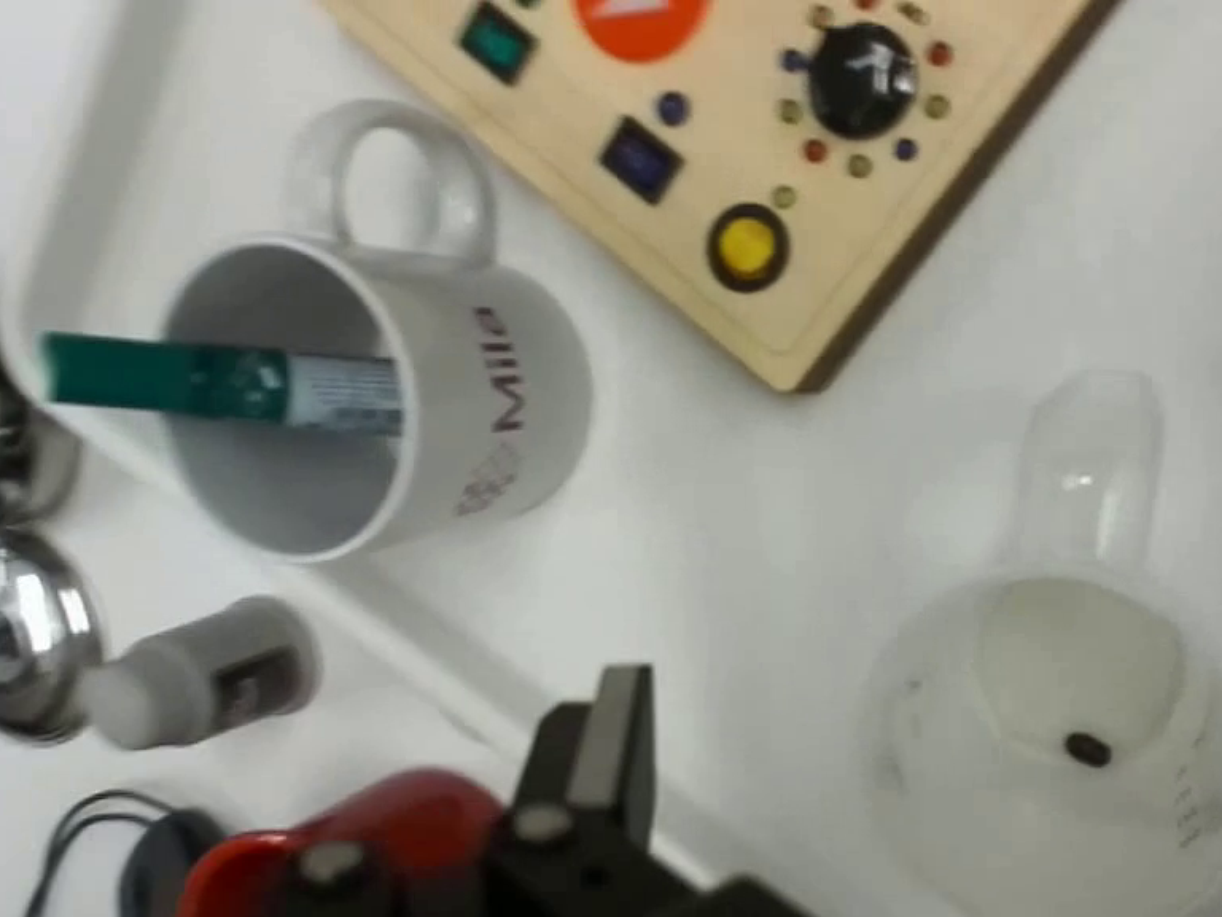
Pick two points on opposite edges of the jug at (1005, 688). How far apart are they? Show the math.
Actual size ≈ 9.5 cm
Edges: (865, 726), (1192, 638)
Size in the image = √((1192 - 865)² + (726 - 638)²) = 339 px
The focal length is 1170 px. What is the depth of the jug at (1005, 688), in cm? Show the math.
Distance = focal length × actual size / size in the image = 1170 × 9.5 / 339 = 32.8 cm
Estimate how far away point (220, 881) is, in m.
0.353
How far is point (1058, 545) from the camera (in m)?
0.321
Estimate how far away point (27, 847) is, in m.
0.498
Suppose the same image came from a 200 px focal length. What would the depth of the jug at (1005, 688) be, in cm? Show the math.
Distance = focal length × actual size / size in the image = 200 × 9.5 / 339 = 5.6 cm
